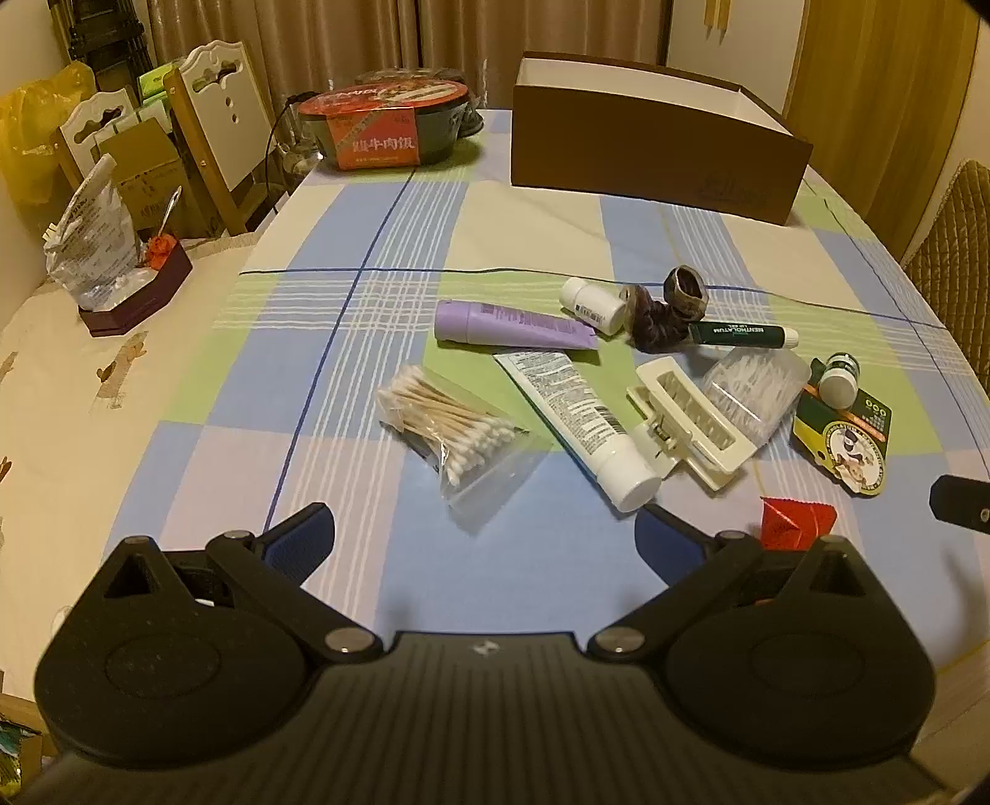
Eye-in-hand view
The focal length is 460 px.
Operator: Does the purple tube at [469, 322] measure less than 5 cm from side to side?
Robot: Yes.
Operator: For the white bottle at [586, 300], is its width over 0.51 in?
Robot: Yes.
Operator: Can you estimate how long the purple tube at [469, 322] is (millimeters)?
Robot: Physically, the purple tube at [469, 322] is about 113 mm in length.
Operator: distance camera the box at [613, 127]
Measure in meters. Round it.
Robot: The depth of the box at [613, 127] is 0.40 m.
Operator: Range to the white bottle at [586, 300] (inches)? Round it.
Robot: The white bottle at [586, 300] lies at roughly 13 in from the camera.
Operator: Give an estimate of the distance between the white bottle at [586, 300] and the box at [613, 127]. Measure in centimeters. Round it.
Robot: The white bottle at [586, 300] and the box at [613, 127] sit about 23 cm from each other.
